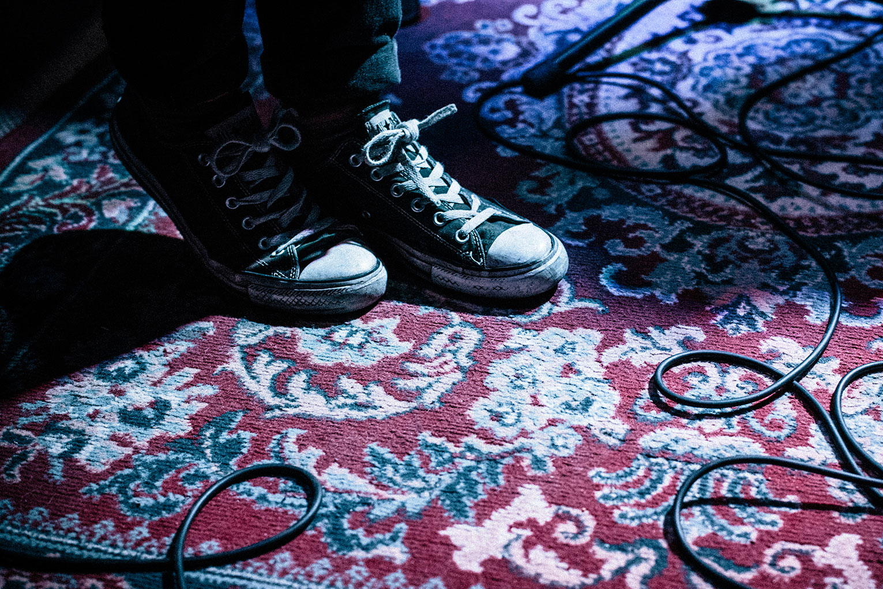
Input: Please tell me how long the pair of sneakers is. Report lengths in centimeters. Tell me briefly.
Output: That's around 34.6 centimetres.
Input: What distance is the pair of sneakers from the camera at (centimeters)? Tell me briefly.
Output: Approximately 71.9 centimetres.
